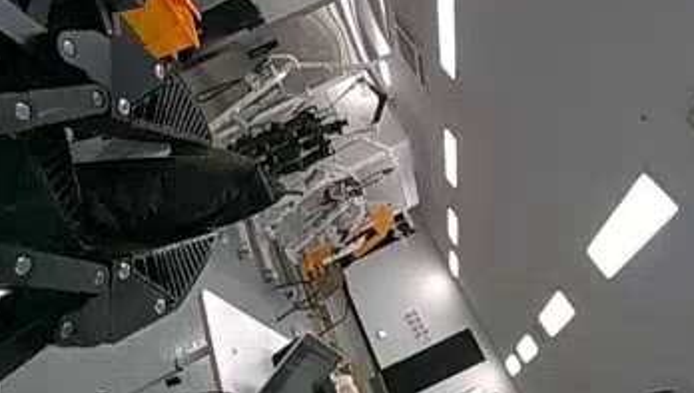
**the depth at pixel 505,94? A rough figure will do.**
Around 3.8 m

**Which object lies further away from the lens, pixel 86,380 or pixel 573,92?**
Pixel 573,92

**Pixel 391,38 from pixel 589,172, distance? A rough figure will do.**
Around 3.8 m

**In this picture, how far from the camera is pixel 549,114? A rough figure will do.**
Around 3.2 m

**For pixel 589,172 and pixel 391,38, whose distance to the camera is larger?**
Pixel 391,38

